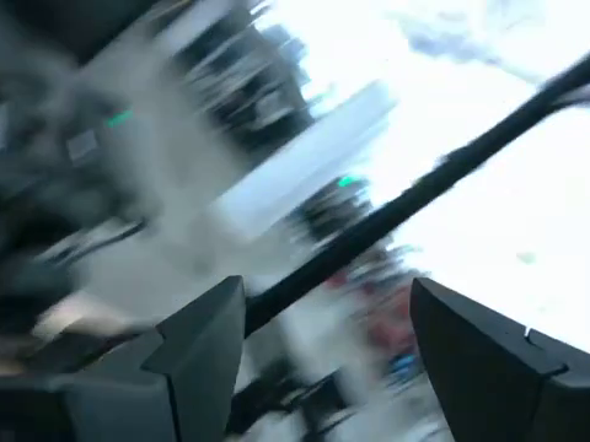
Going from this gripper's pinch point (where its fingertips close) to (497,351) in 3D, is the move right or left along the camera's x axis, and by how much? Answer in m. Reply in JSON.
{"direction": "right", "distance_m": 0.025}

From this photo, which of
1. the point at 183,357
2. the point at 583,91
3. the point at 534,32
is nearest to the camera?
the point at 183,357

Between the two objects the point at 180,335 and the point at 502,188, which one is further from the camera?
the point at 502,188

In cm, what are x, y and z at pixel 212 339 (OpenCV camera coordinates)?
(-1.6, 2.2, 7.5)

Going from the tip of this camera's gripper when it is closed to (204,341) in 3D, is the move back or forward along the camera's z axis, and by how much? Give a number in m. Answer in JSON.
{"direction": "back", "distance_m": 0.038}

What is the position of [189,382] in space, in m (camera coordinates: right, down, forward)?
(-0.017, 0.027, 0.065)

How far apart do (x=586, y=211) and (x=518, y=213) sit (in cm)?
39.4

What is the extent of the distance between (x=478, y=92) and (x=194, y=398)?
3.15 m

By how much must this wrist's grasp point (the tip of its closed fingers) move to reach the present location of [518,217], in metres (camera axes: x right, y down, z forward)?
(1.498, -0.041, 2.570)

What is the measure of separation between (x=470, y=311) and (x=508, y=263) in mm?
2945

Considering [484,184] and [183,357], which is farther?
[484,184]

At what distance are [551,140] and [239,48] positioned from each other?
2.37 m

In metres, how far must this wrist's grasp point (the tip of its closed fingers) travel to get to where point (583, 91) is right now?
0.56

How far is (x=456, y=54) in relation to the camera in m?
2.85

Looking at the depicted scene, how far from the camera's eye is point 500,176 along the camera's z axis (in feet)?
9.01

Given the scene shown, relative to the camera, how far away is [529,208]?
8.739 feet

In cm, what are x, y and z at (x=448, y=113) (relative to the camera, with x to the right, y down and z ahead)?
(109.0, -76.6, 283.7)

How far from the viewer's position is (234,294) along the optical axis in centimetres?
9.4

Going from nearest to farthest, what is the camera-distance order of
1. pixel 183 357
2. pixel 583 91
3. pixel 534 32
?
pixel 183 357
pixel 583 91
pixel 534 32

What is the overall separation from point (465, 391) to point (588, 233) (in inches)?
120.70

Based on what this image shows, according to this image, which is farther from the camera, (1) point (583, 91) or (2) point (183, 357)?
(1) point (583, 91)

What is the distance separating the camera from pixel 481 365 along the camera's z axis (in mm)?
73

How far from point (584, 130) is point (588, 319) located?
4.009 feet

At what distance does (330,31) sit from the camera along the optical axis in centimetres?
312.2

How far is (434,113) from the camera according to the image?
2.86 m

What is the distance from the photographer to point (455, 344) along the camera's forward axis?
82mm

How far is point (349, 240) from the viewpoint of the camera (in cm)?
58.9
